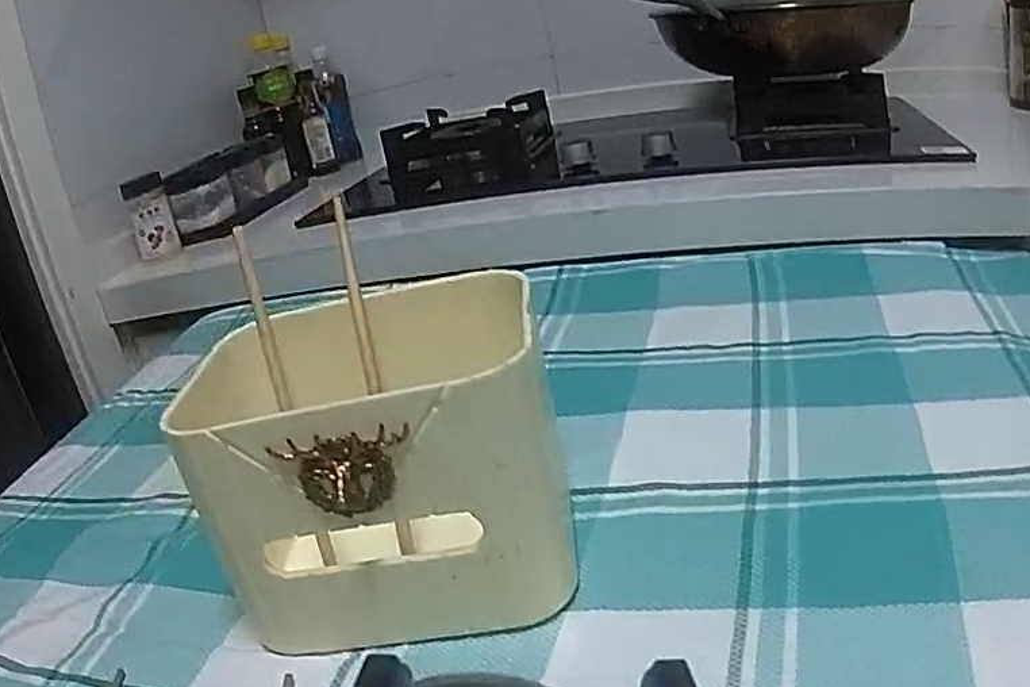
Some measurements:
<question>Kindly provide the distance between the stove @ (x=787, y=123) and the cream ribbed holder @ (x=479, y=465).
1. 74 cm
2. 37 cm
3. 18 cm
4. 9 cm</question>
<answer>1.</answer>
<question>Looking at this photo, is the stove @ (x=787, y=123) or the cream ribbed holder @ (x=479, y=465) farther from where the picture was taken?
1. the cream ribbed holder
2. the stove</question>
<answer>2.</answer>
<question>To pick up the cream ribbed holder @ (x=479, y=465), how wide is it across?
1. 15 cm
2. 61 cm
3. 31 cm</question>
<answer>1.</answer>
